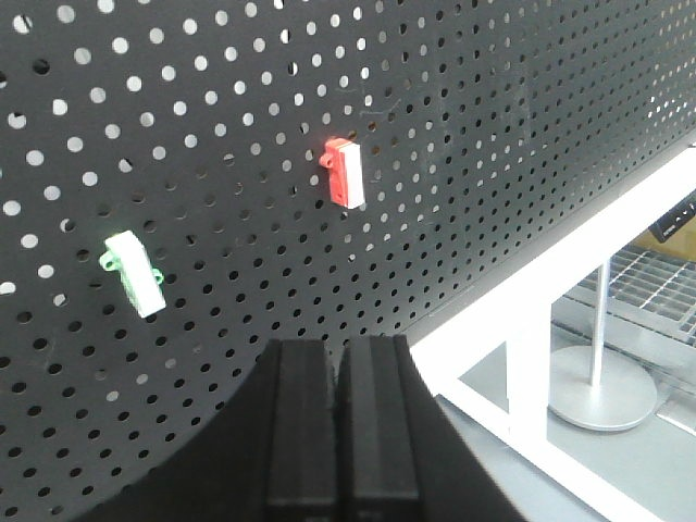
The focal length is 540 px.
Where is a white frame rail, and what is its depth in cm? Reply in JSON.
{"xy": [566, 273], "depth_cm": 49.5}
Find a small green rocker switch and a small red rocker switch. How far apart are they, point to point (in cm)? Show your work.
Small green rocker switch: pixel (136, 273), depth ~ 24.7 cm
Small red rocker switch: pixel (345, 173), depth ~ 29.9 cm
Gap across the image ~ 11.0 cm
Depth gap = 29.9 - 24.7 = 5.2 cm
Straight-line distance = sqrt(gap across the image**2 + depth gap**2) = sqrt(11.0**2 + 5.2**2) = 12.2 cm
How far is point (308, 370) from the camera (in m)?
0.094
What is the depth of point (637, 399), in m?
1.275
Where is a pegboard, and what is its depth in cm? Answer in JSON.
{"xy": [435, 143], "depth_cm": 36.6}
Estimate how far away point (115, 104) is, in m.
0.234
